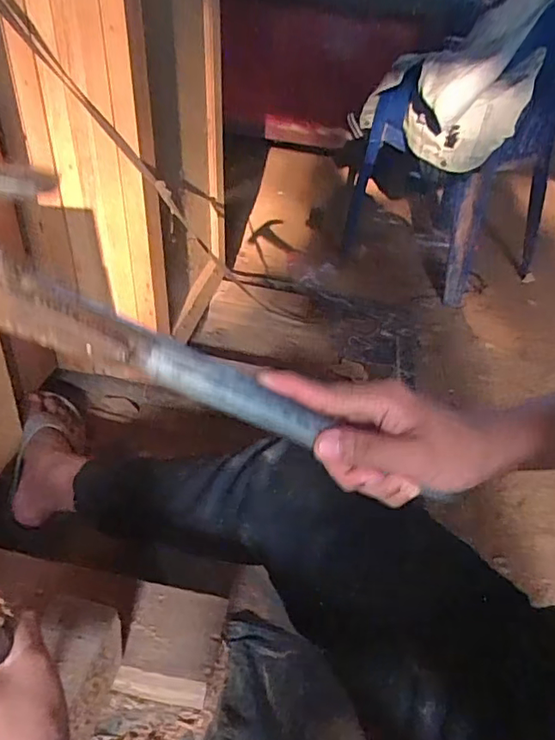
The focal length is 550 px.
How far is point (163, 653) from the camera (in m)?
0.674
